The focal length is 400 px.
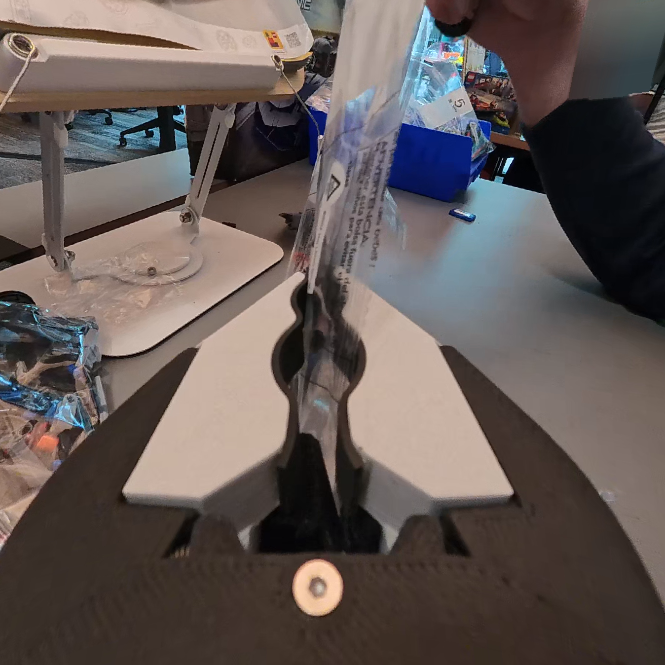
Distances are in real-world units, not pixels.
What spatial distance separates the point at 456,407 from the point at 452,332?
288 mm

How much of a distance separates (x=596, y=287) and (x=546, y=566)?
0.507 meters

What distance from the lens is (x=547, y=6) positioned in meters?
0.289

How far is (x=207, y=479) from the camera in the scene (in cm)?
6.6

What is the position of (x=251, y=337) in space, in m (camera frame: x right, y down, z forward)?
(-0.020, 0.001, 0.097)

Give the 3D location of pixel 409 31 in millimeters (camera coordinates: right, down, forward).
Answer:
(15, -60, 76)

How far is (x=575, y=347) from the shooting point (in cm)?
36.6

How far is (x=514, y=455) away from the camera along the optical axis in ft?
0.236

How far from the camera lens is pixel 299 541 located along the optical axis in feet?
0.635

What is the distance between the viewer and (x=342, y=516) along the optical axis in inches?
7.74

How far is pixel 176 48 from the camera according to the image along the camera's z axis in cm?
24.9

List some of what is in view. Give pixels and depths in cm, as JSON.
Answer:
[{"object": "desk", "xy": [539, 350], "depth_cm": 35.4}, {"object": "white stand", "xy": [155, 289], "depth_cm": 33.5}]

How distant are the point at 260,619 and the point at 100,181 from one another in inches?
23.86

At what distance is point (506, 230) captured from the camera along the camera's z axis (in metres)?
0.578

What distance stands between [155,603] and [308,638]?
0.74 inches
